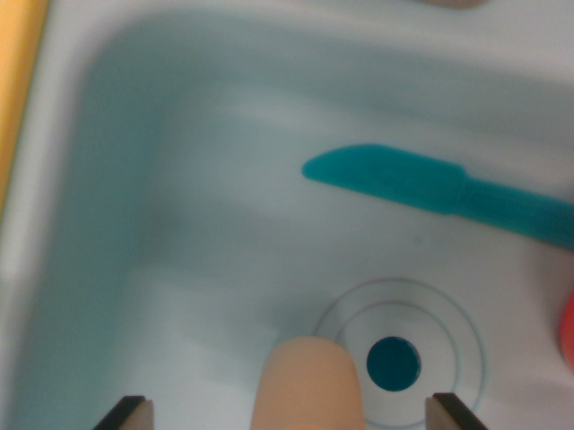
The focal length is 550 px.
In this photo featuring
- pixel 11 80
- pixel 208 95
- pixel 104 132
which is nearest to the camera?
pixel 11 80

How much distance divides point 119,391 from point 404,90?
0.13 metres

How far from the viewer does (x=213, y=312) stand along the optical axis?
0.19 m

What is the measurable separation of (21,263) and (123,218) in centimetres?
4.4

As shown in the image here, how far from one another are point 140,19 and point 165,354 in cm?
11.1

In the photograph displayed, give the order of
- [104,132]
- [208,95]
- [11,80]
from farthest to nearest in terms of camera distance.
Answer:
[208,95]
[104,132]
[11,80]

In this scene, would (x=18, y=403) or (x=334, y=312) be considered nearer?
(x=18, y=403)

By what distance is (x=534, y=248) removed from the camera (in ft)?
0.61

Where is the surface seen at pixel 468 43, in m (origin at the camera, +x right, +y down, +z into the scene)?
(0.040, -0.040, 0.125)

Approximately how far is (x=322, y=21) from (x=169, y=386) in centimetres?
13.0

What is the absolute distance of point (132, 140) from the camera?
16.0 centimetres

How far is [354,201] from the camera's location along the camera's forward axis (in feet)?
0.61

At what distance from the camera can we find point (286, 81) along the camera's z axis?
0.544ft

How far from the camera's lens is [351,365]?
160mm

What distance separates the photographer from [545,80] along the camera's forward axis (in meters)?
0.13

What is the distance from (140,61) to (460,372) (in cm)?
14.0

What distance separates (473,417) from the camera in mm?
125

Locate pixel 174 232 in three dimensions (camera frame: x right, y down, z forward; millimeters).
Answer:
(-40, 4, 188)

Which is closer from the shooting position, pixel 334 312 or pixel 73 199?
pixel 73 199

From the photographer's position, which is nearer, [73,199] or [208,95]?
[73,199]

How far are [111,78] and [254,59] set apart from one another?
39mm

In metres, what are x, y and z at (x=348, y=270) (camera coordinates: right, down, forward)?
(0.020, 0.017, 0.188)

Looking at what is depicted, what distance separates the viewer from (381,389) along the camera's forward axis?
187 mm
